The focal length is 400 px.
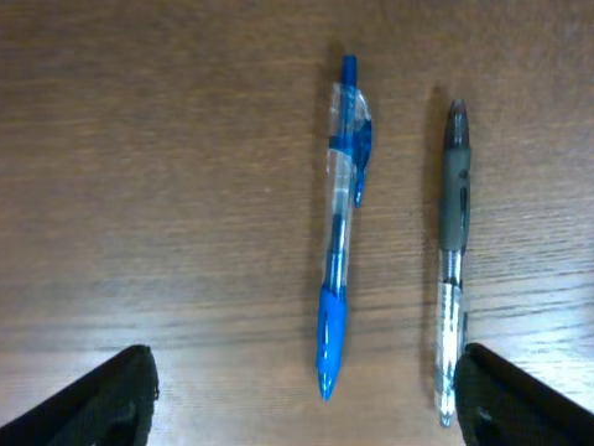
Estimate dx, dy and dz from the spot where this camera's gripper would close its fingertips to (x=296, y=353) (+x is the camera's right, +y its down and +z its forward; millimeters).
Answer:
(-3, 26, 89)

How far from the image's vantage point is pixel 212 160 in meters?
0.16

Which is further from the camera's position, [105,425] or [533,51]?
[533,51]

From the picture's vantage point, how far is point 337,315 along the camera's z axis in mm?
170

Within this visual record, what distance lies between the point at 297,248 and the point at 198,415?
0.10 meters

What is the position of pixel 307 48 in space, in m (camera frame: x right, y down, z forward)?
(0.004, -0.064, 0.149)

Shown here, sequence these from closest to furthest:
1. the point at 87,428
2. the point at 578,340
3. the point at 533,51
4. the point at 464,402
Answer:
the point at 87,428, the point at 464,402, the point at 533,51, the point at 578,340

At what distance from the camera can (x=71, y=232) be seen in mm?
175

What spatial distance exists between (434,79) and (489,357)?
107mm

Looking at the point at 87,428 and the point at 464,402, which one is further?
the point at 464,402

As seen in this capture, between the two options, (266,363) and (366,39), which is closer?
(366,39)

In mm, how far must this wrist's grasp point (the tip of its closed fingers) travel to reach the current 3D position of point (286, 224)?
80

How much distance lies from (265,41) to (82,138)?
0.270 ft

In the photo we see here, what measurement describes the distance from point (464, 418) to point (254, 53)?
135mm

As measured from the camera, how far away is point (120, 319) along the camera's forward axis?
185 mm

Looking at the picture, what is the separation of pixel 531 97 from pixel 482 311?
0.298 ft

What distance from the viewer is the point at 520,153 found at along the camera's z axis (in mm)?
154

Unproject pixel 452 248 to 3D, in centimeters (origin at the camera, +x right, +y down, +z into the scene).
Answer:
(6.2, 1.0, 15.8)

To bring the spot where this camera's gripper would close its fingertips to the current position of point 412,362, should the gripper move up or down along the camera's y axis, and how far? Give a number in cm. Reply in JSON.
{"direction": "down", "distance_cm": 3.0}

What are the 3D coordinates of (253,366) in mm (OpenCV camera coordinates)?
(-20, 66, 187)

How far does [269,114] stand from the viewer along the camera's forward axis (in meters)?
0.16

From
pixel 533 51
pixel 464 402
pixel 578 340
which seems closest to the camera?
pixel 464 402

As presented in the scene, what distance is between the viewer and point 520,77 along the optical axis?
0.481 ft

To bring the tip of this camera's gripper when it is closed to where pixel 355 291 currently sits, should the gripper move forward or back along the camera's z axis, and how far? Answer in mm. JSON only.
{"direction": "forward", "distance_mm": 79}

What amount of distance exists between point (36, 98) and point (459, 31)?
0.536 feet

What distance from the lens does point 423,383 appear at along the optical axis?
0.18 m

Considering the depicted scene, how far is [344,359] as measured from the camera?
0.603 ft
